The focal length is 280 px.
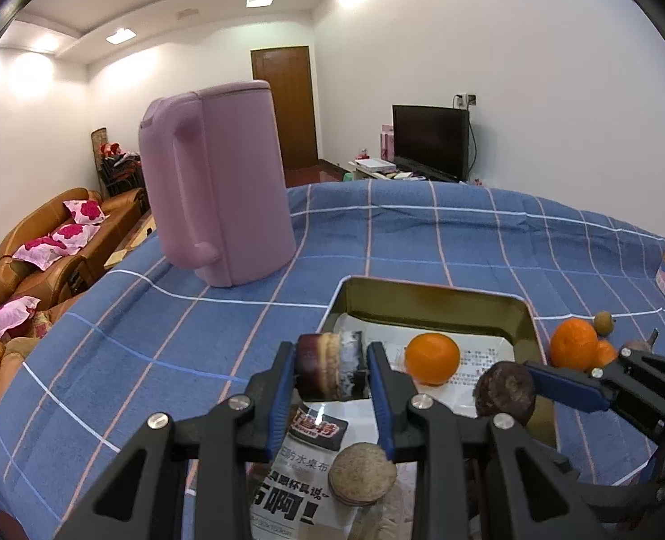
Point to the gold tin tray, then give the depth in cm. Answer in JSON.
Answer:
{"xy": [429, 300], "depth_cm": 20.7}

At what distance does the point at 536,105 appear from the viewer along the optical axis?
88.4cm

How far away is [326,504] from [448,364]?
4.59 inches

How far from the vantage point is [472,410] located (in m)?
0.15

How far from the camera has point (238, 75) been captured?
3.08 m

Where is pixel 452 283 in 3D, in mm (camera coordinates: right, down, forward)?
(127, 14, 271)

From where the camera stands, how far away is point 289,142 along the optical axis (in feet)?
12.85

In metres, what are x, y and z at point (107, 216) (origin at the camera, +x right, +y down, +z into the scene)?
(-2.331, -0.580, 2.093)

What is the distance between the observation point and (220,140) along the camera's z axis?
0.715 feet

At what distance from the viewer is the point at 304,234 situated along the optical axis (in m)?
0.38

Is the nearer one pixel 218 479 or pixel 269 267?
pixel 218 479

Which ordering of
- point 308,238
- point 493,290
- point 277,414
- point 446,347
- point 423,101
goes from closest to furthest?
point 277,414, point 446,347, point 493,290, point 308,238, point 423,101

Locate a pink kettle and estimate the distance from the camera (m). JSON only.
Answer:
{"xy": [213, 180], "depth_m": 0.234}

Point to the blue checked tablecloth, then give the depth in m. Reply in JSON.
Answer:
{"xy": [429, 234], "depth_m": 0.338}

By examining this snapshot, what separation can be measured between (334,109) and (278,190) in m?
3.63

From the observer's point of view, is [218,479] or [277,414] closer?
[218,479]

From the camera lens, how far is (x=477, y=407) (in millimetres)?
105

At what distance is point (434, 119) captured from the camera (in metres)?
1.47

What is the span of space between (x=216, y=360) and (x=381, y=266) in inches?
7.79

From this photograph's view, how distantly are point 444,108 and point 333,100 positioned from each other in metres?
2.37
